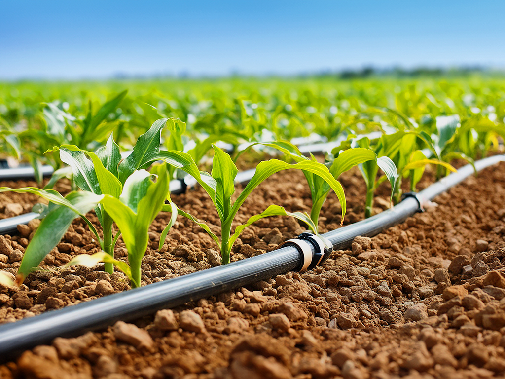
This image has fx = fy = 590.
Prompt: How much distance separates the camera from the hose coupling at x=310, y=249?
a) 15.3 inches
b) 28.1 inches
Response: a

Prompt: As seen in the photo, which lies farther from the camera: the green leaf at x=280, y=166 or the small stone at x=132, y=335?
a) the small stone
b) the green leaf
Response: b

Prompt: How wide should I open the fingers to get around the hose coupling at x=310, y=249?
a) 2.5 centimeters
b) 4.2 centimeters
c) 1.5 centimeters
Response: a

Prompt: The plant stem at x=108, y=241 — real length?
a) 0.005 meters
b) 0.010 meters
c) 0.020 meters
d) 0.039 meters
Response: d

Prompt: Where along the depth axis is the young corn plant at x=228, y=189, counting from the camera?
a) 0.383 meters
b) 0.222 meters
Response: a

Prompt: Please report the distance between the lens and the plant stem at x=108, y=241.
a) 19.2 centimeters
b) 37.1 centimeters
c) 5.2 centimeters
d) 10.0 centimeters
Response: b

